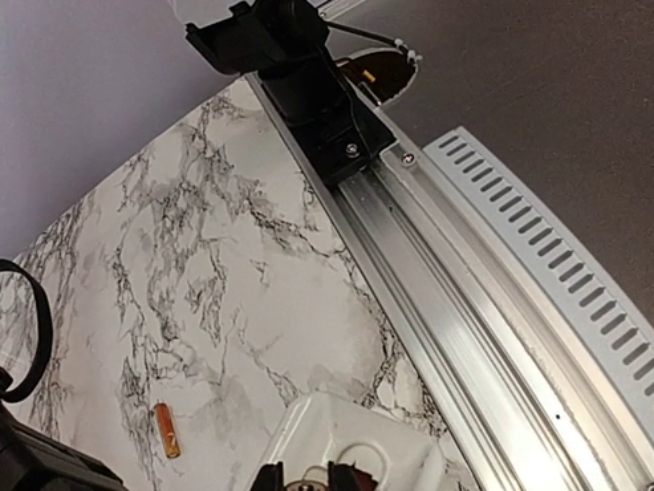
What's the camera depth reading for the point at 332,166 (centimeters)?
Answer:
35.8 centimetres.
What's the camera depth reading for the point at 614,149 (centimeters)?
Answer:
26.7 centimetres.
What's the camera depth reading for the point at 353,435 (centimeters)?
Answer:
9.6 centimetres.
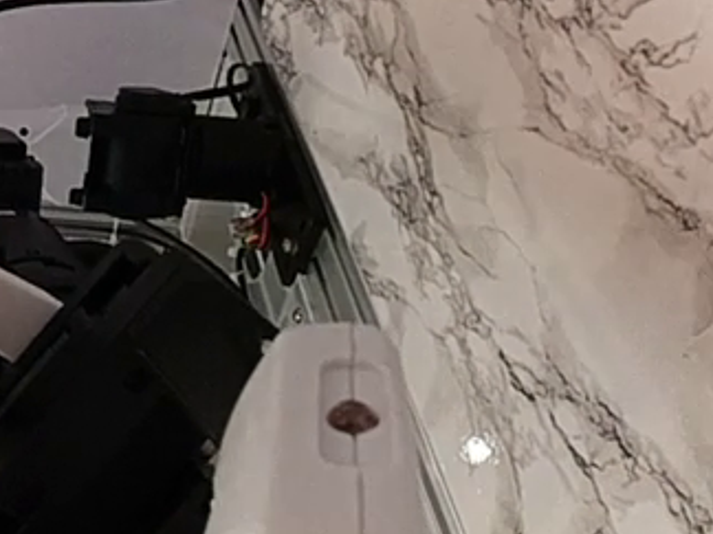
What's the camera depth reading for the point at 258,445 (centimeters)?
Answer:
7.3 centimetres.
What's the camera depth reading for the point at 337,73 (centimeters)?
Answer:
47.5 centimetres.
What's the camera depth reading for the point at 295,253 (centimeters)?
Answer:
50.5 centimetres.
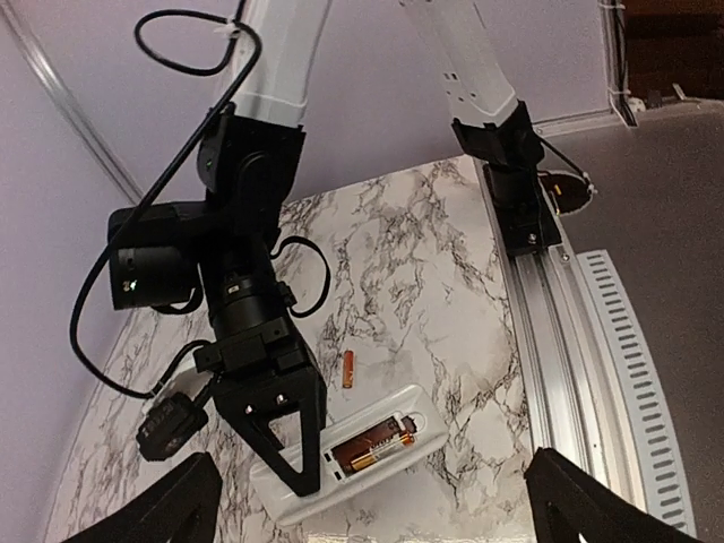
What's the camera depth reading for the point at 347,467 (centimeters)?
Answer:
22.0 centimetres.
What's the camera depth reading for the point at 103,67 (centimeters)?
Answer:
55.7 centimetres.
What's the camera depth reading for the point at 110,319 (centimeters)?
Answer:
67.0 centimetres.
